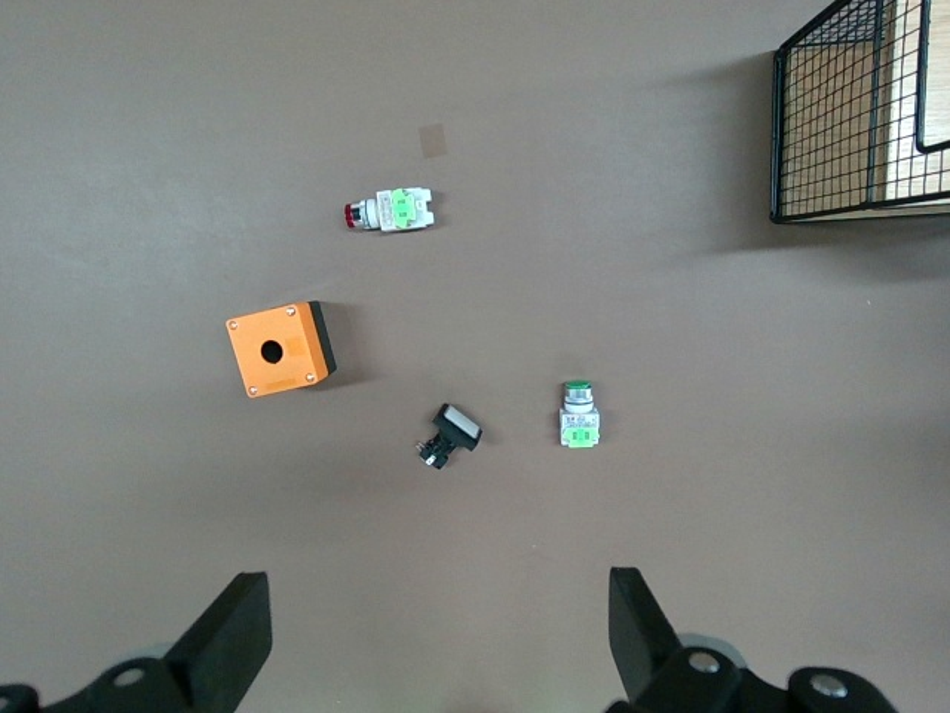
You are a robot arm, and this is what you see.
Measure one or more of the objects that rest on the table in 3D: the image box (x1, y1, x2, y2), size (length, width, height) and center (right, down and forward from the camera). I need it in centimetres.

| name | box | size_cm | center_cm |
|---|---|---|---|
| orange control box | [226, 302, 337, 398] | [8.0, 7.6, 6.6] | [-18.3, -1.1, 56.5] |

